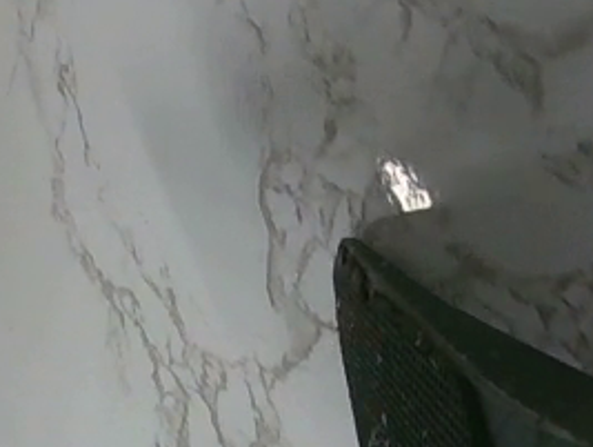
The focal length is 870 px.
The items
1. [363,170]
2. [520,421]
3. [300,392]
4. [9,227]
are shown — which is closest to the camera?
[520,421]

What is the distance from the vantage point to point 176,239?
18.8cm

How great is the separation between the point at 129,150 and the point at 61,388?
96mm

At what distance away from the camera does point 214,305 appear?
187 mm

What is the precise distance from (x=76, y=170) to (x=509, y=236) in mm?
114

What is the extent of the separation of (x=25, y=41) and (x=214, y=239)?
0.07 metres

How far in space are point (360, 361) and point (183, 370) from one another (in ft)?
0.26

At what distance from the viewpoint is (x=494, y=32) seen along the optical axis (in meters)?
0.12

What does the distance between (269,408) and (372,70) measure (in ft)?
0.27

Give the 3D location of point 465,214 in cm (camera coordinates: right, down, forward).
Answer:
(2.5, -0.2, 13.6)

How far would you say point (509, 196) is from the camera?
5.10 inches

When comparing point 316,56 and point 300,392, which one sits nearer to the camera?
point 316,56

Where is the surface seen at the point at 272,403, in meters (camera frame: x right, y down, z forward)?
(-0.006, 0.037, 0.185)

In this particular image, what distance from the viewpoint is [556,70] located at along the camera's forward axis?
118 millimetres

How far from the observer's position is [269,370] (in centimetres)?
18.2

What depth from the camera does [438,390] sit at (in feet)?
0.33

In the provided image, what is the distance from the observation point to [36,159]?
21.8 cm

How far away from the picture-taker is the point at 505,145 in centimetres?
12.7

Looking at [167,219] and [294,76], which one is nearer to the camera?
[294,76]

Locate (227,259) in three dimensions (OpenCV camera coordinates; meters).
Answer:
(-0.014, 0.007, 0.179)

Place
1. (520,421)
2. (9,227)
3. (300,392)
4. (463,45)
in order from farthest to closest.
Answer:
(9,227), (300,392), (463,45), (520,421)

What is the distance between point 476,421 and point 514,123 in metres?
0.05

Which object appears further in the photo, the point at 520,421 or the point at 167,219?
the point at 167,219
